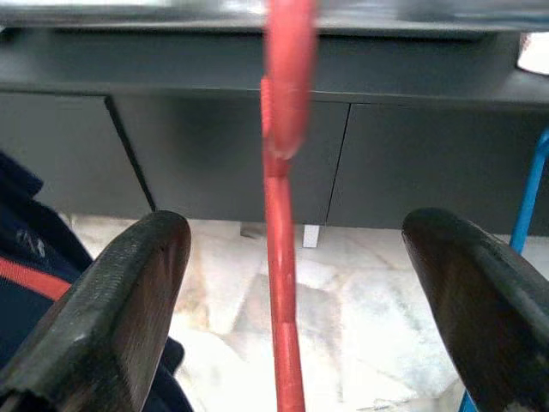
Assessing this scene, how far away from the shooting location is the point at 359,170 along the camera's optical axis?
63.9 centimetres

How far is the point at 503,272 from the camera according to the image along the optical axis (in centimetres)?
6.5

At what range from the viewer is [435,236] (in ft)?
0.27

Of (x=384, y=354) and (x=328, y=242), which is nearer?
(x=384, y=354)

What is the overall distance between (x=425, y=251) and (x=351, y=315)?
84.0 cm

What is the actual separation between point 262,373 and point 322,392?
139 millimetres

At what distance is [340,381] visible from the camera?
78.6 cm

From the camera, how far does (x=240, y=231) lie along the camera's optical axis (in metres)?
1.01

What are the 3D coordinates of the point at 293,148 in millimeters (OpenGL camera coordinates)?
(4, 16, -97)

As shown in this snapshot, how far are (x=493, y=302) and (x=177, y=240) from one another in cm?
6.8

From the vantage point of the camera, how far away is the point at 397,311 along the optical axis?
34.62 inches

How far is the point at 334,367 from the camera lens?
0.80 m

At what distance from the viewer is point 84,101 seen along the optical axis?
547mm

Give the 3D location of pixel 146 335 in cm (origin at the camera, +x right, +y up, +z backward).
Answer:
(-2.5, -2.4, -6.6)

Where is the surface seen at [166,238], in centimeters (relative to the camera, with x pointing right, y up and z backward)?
(-2.6, -0.7, -8.0)

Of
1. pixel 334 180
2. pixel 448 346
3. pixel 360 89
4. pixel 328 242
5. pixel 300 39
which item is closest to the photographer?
pixel 300 39

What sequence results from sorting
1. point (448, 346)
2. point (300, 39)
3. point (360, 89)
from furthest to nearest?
point (360, 89) → point (448, 346) → point (300, 39)

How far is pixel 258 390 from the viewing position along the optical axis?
2.545ft

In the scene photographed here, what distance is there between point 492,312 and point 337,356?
82.7cm

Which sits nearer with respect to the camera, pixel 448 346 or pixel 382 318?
pixel 448 346

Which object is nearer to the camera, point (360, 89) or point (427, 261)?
point (427, 261)

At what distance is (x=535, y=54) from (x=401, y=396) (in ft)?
2.31
